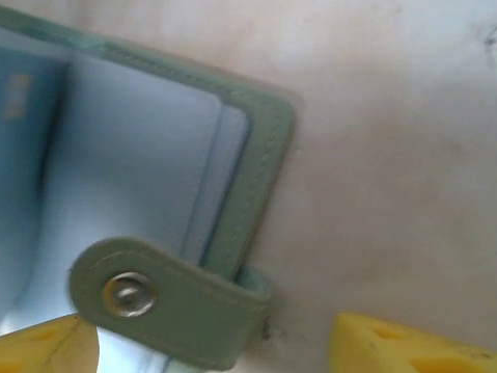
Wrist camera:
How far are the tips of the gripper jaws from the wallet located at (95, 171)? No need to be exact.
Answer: 5 centimetres
